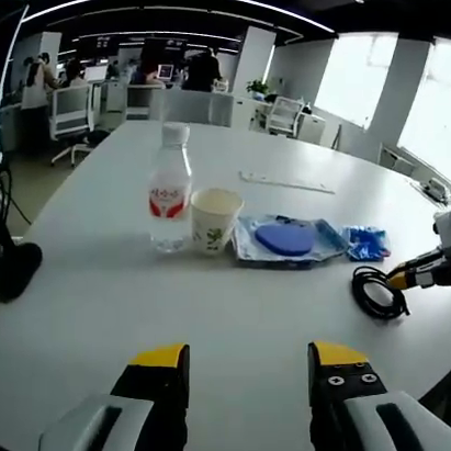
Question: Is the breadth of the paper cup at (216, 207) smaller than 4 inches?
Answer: yes

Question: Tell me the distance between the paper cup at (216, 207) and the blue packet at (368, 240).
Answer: 13.1 inches

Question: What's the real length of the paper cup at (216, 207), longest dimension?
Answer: 3.6 inches

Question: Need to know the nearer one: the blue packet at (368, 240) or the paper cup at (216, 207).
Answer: the paper cup

